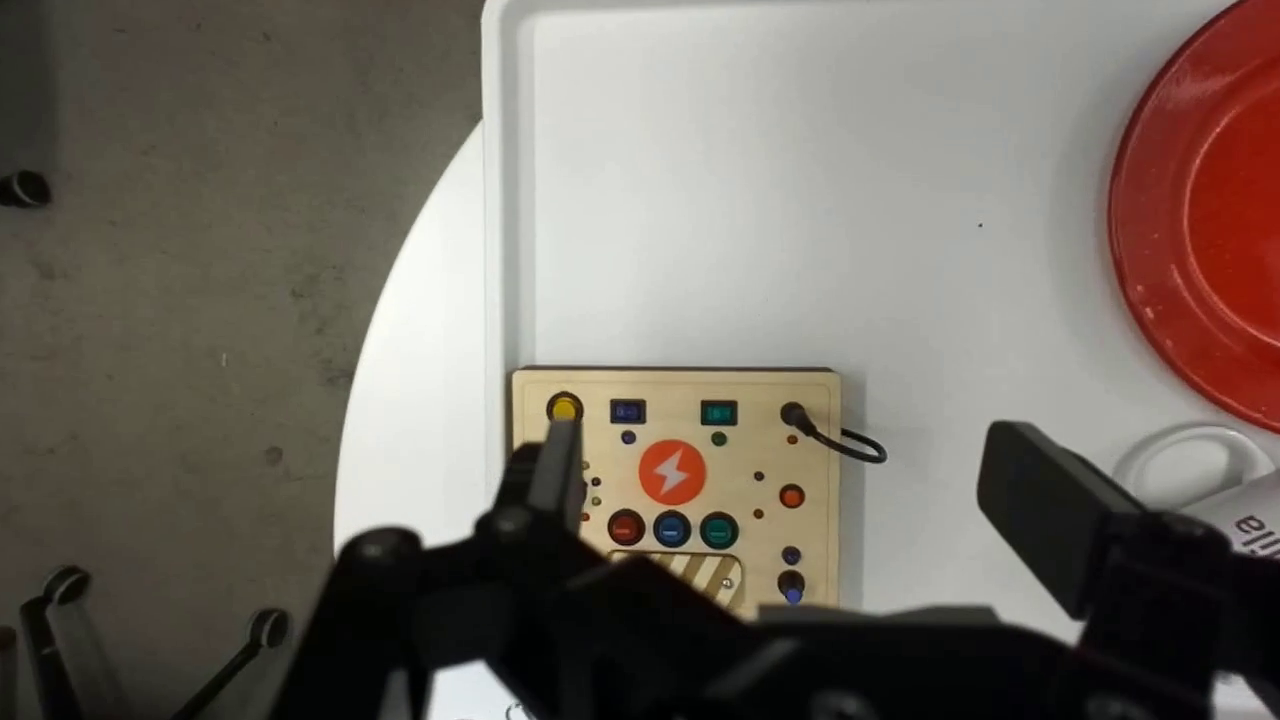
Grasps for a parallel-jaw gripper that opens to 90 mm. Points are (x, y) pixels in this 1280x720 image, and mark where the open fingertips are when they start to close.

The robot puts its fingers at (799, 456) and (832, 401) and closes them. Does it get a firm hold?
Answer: Yes

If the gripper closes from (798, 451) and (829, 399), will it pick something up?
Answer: Yes

